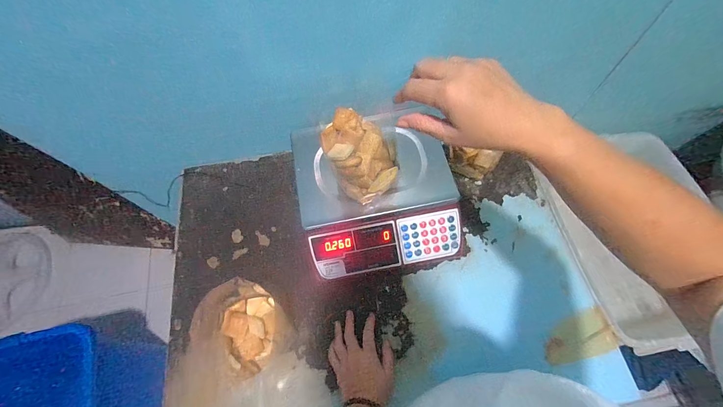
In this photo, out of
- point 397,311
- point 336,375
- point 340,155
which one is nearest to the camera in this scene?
point 340,155

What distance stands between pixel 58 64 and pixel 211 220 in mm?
420

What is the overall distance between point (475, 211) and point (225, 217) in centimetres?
54.7

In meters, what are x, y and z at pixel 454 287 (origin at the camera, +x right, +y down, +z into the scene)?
(0.182, 0.164, 0.593)

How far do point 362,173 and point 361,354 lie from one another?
31.5 centimetres

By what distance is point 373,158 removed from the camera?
47.9cm

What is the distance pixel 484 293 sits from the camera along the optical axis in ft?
1.92

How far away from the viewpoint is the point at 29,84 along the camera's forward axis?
1.905 feet

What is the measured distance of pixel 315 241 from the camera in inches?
22.33

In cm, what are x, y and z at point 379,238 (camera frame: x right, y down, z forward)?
(3.4, 6.6, 57.3)

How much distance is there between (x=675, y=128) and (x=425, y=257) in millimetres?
801

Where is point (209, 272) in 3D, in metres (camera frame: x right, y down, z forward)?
(-0.316, 0.144, 0.633)

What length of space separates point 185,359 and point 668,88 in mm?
1264

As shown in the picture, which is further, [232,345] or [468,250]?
[468,250]

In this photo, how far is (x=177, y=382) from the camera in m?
0.54

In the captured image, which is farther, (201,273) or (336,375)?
(201,273)

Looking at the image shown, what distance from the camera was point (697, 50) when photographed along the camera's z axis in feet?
2.24

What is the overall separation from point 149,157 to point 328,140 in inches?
21.50

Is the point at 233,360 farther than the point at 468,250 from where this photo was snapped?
No

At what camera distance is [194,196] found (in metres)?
0.69

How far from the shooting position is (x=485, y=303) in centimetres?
57.7

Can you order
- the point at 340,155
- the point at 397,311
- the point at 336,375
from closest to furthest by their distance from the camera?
the point at 340,155, the point at 336,375, the point at 397,311

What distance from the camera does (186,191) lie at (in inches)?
27.61
